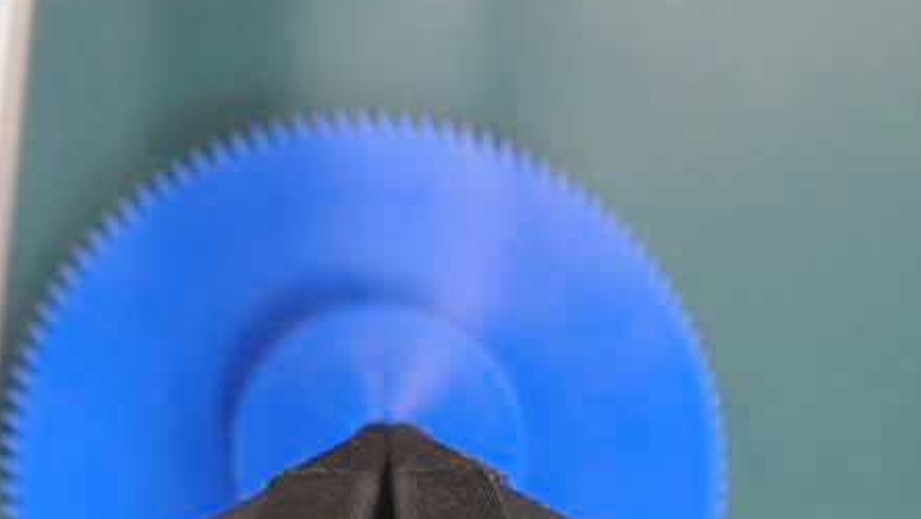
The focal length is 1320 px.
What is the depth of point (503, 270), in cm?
30.5
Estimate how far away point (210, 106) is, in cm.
31.3
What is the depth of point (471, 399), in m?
0.290
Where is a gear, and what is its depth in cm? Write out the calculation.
Location: (368, 260)
Edges: (22, 365), (700, 344)
Apparent size = √((700 - 22)² + (365 - 344)²) = 678 px
Actual size ≈ 15.3 cm
Depth = focal length × actual size / apparent size = 1320 × 15.3 / 678 = 29.8 cm
